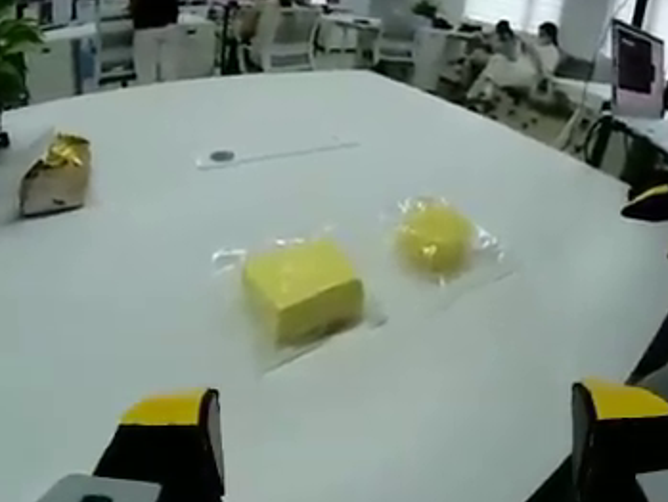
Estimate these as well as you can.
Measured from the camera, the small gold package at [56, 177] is 437 mm away.
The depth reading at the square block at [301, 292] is 331 mm.
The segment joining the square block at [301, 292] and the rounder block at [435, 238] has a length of 164 mm.
